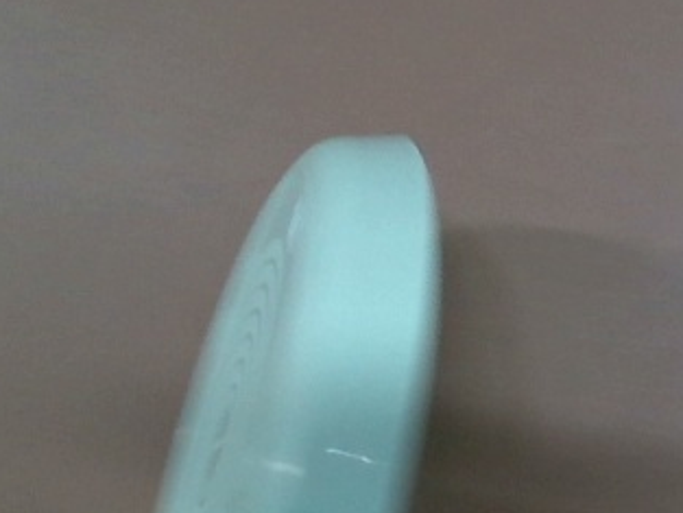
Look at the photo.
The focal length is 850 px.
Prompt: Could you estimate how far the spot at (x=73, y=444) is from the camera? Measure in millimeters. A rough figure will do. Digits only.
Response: 349

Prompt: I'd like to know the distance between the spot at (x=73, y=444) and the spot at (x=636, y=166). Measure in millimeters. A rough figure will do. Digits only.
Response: 239

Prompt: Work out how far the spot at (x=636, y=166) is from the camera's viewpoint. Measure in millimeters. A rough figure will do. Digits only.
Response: 273

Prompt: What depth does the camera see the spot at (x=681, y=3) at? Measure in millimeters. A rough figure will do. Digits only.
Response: 274

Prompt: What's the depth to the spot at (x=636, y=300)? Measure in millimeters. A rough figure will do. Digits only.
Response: 267

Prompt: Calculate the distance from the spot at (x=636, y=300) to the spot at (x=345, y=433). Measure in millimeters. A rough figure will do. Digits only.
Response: 162

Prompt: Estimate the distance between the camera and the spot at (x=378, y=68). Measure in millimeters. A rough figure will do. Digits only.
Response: 313

